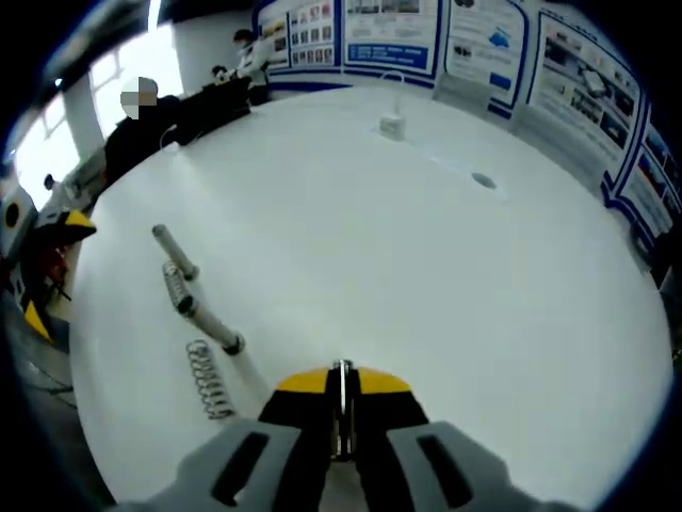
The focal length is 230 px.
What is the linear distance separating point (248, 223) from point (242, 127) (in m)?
0.375

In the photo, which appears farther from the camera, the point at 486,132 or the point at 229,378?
the point at 486,132

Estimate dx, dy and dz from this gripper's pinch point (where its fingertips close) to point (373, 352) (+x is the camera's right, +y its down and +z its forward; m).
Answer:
(0.014, -0.007, 0.004)

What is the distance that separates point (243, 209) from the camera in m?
0.214

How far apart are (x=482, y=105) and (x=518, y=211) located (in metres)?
1.601

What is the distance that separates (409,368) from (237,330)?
11.6 cm

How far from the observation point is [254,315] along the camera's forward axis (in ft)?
0.472

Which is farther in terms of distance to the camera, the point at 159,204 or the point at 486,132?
the point at 486,132

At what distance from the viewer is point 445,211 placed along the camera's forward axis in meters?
0.214

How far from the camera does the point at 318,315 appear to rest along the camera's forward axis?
0.477ft

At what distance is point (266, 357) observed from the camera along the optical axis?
0.126m

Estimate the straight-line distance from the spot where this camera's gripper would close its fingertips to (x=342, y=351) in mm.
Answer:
11

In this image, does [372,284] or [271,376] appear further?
[372,284]

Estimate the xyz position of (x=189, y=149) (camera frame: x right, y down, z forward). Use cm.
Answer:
(-34.6, -25.2, 36.2)

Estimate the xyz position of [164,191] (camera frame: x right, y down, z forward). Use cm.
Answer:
(-28.7, -11.5, 25.8)

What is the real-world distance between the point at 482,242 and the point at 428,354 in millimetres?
128

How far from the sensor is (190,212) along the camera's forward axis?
217 mm

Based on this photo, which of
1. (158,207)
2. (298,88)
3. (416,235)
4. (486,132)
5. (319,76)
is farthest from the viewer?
(298,88)

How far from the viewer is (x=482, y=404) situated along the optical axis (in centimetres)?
10.3

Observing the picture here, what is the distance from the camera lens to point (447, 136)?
0.376 m

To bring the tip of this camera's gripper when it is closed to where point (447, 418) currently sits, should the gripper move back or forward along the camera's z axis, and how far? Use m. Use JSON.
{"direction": "back", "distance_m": 0.024}

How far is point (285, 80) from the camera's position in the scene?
264.9 centimetres

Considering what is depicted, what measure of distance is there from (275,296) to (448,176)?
0.846ft

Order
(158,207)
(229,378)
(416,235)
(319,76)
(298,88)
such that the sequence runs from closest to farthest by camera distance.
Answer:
(229,378), (416,235), (158,207), (319,76), (298,88)

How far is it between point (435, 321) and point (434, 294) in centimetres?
2.1

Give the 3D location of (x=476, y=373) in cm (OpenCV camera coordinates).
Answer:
(8.8, 7.3, 11.7)

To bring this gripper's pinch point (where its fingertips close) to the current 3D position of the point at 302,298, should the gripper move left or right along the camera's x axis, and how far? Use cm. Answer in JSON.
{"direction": "left", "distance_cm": 3.4}
